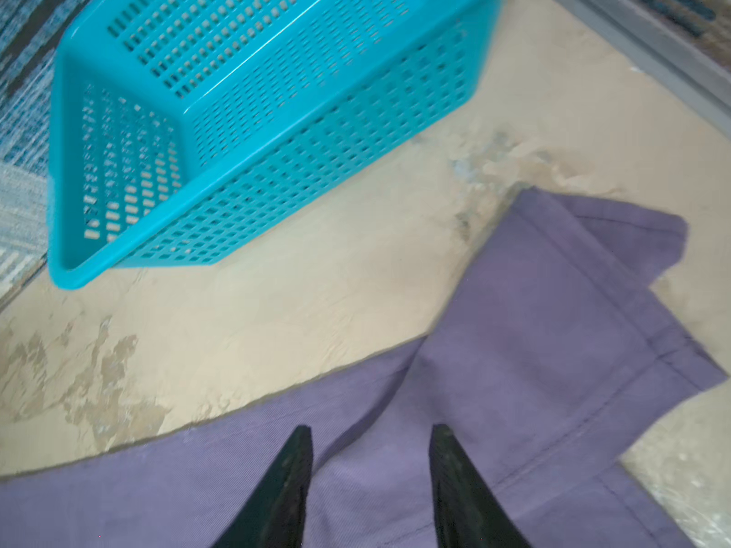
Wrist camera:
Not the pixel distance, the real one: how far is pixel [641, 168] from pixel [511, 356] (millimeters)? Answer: approximately 133 millimetres
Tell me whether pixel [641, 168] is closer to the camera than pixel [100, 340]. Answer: yep
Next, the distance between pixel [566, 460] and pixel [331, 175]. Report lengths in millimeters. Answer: approximately 227 millimetres
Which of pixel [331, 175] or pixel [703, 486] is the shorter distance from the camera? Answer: pixel [703, 486]
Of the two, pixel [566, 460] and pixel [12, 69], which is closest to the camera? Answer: pixel [566, 460]
